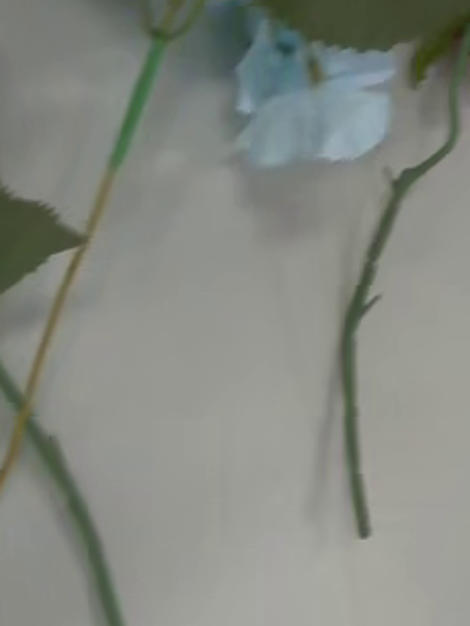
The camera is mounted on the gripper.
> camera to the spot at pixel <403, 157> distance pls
About 40.0 centimetres.
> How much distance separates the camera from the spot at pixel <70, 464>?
About 29.7 centimetres.
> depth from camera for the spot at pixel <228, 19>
About 33.4 centimetres.
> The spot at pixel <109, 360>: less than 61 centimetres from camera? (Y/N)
Y.
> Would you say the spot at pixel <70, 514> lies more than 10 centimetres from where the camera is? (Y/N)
Y.
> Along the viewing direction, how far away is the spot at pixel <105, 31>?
About 30.3 centimetres.
